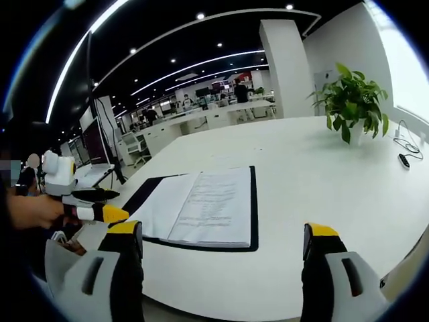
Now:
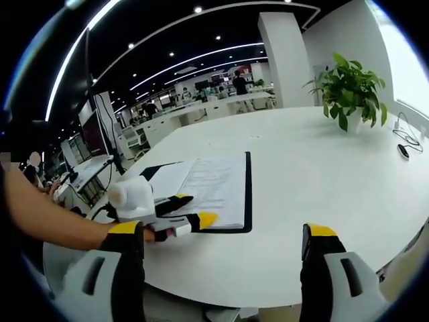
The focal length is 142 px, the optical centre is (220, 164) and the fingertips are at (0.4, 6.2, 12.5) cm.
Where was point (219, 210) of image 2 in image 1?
[225, 228]
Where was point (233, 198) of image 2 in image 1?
[239, 215]
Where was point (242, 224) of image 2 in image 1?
[249, 243]
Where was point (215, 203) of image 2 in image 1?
[221, 221]
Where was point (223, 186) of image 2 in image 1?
[229, 203]
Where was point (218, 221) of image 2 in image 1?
[224, 239]
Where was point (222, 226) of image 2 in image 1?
[227, 244]
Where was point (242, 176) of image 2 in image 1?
[248, 192]
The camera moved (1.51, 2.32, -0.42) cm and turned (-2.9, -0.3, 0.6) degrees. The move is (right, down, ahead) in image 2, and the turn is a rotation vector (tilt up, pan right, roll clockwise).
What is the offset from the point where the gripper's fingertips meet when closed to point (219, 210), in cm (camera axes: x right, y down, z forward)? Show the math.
Match in image 1: (225, 228)
Lens distortion: small
With the camera's turn undone = (225, 228) rotated by (2.9, 0.3, -0.6) degrees = (226, 219)
Shift in y = 219 - 210 = 9 px, too small to triangulate
Estimated depth ≈ 28.5 cm
Right of the camera ≈ -0.2 cm
Down from the camera ≈ 9.7 cm
Offset = (right, down, depth) - fingertips = (-0.2, 9.7, 28.5) - (0.4, 6.2, 12.5) = (-0.6, 3.5, 16.0) cm
Is that point where the fingertips would close? no
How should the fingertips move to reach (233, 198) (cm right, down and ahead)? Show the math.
Match in image 1: (239, 215)
Lens distortion: small
With the camera's turn undone = (239, 215) rotated by (2.9, 0.3, -0.6) degrees = (240, 207)
Shift in y = 207 - 198 = 9 px, too small to triangulate
Estimated depth ≈ 30.8 cm
Right of the camera = (x - centre x) · depth / focal length = (233 - 220) · 30.8 / 142 = 2.8 cm
Down from the camera = (y - centre y) · depth / focal length = (198 - 164) · 30.8 / 142 = 7.4 cm
Offset = (right, down, depth) - fingertips = (2.8, 7.4, 30.8) - (0.4, 6.2, 12.5) = (2.4, 1.2, 18.3) cm
Is that point where the fingertips would close? no
